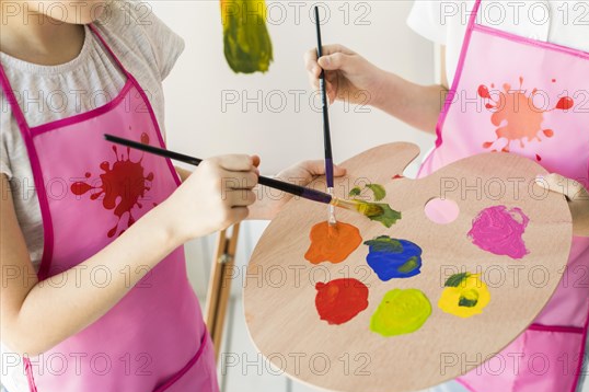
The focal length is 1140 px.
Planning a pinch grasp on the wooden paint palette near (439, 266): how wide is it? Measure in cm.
Approximately 24.3 cm.

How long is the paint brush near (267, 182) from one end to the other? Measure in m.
Approximately 0.310 m.

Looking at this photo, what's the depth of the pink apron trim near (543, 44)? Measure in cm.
Approximately 128.8 cm.

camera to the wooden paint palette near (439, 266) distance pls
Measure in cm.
Approximately 116.2 cm.

